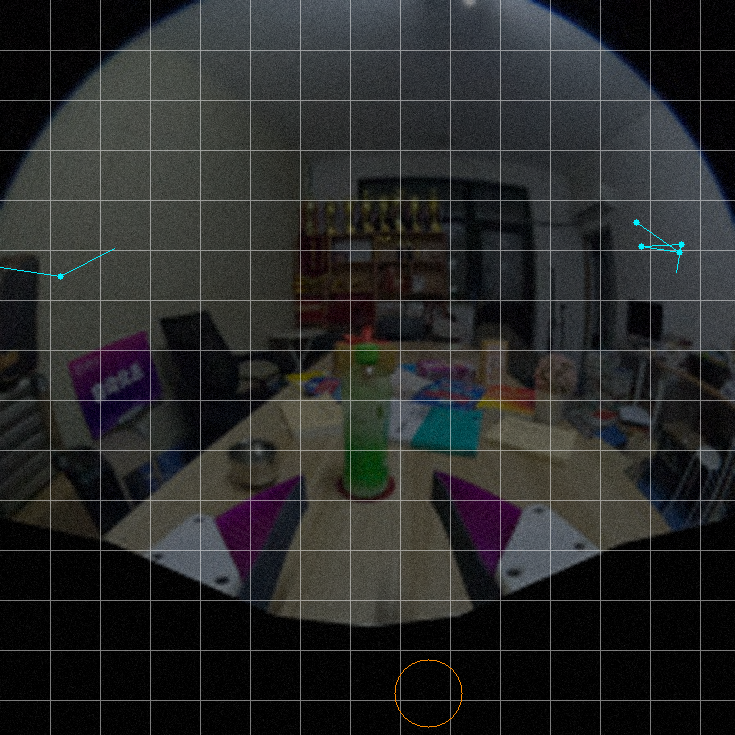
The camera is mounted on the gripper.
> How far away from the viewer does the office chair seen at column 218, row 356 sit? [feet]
It's 5.0 ft away.
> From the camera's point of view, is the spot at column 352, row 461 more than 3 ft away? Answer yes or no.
No
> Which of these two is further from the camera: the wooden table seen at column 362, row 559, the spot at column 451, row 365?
The more distant is the spot at column 451, row 365.
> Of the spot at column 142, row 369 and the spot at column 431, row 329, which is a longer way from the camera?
Looks like the spot at column 431, row 329.
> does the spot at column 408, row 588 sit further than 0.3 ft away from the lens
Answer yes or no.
Yes
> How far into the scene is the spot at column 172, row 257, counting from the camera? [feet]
The depth is 4.6 ft.
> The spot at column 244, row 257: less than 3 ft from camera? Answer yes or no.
No
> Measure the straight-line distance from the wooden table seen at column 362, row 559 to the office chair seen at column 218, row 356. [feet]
Somewhere around 5.1 ft.
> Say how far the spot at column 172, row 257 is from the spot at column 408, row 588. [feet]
That's roughly 6.5 ft.
